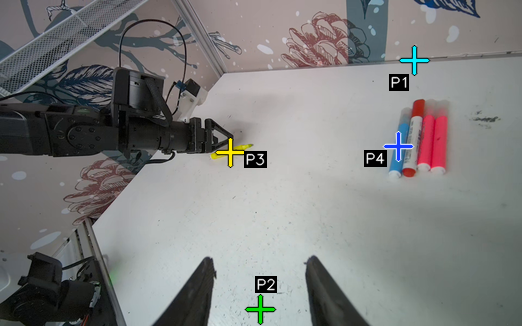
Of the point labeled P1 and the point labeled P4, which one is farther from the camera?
point labeled P1
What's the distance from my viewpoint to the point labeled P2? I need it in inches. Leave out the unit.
10.4
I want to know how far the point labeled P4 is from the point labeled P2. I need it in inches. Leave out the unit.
12.5
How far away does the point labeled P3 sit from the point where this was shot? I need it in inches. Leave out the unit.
18.6
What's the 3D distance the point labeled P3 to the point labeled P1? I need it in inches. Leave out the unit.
18.8
